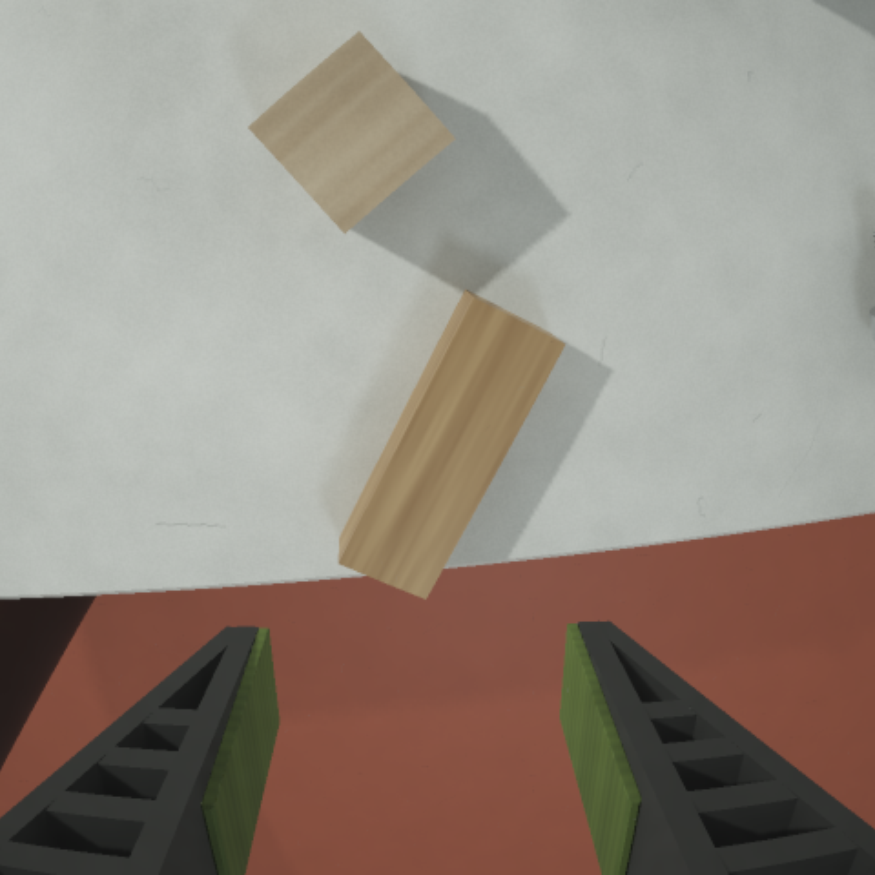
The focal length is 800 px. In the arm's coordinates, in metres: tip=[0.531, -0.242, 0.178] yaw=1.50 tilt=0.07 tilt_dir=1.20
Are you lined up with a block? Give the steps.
Block: pixel (447, 445)
Spot straight below the gripper: (390, 461)
Error right in the picture ≈ 0.014 m
Error up in the picture ≈ 0.004 m
Picture right, in the arm's axes = (cos(yaw), sin(yaw)) = (cos(1.50), sin(1.50)) = (0.071, 0.997)
Picture up, in the arm's axes = (-sin(yaw), cos(yaw)) = (-0.997, 0.071)
Move = error right × picture right + error up × picture up = 0.014 × (0.071, 0.997) + 0.004 × (-0.997, 0.071) = (-0.003, 0.014) m
New position = tip + move = (0.531, -0.242) + (-0.003, 0.014) = (0.528, -0.228) m
Length of the move = √((-0.003)² + 0.014²) = 0.014 m
Lined up (within 0.02 m)? 0.014 < 0.02, so yes
